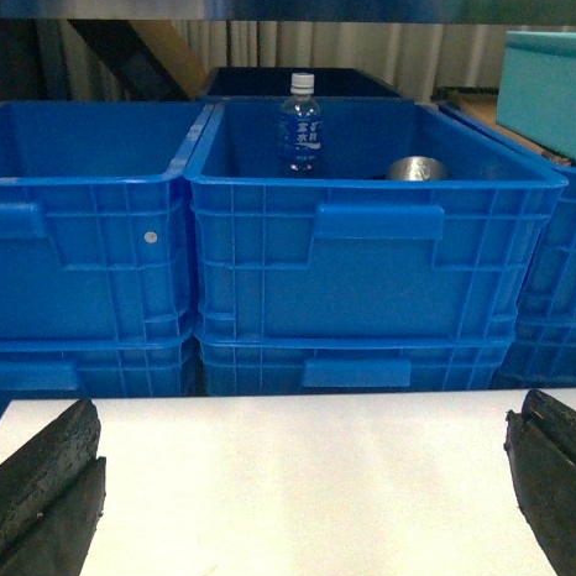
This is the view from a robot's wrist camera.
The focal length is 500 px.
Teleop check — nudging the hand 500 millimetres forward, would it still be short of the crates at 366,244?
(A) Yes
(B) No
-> (B) No
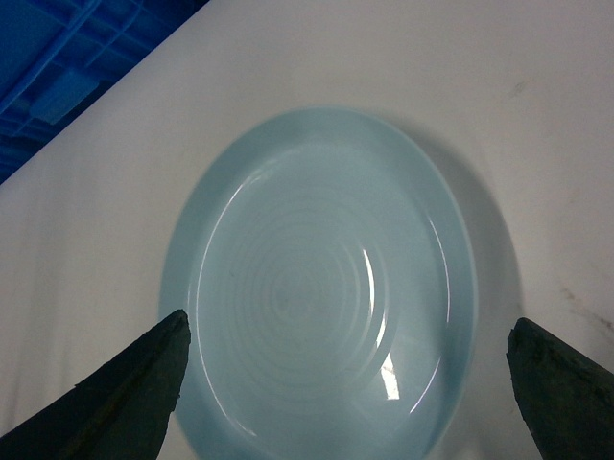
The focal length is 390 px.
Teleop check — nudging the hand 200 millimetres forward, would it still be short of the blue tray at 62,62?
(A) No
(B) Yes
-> (B) Yes
